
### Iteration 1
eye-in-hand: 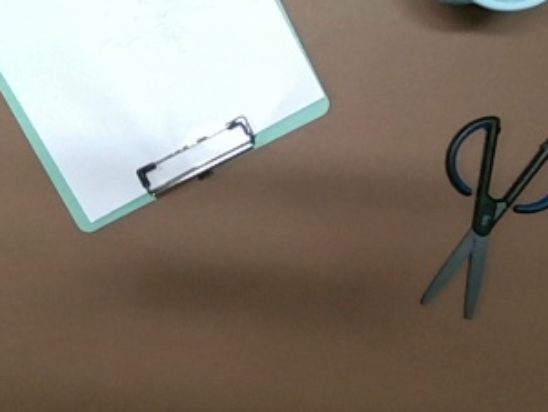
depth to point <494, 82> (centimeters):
54.6
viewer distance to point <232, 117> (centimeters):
54.2

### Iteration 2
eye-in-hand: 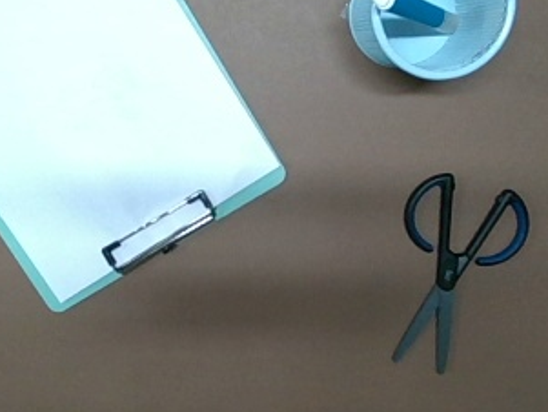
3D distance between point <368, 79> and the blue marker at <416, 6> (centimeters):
9.3
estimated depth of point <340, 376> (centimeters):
59.0
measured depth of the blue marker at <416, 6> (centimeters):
45.9

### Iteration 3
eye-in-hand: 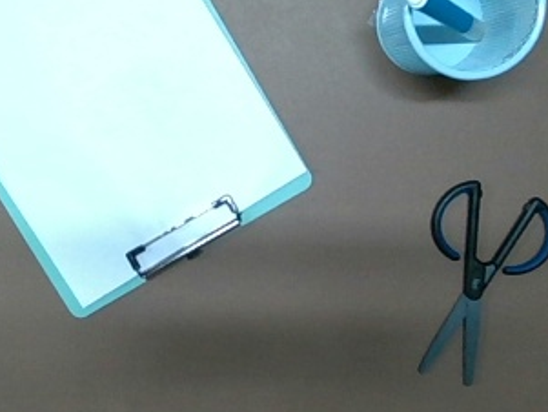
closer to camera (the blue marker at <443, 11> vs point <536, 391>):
blue marker at <443, 11>
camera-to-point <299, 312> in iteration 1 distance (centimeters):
58.4
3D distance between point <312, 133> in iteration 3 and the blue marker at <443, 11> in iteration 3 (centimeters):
13.6
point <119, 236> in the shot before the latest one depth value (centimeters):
55.5
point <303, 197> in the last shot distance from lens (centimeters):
55.7
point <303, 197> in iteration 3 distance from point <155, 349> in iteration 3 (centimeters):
17.1
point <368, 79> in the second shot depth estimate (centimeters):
54.4
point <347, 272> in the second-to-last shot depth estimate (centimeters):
57.3
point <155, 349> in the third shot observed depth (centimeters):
56.8
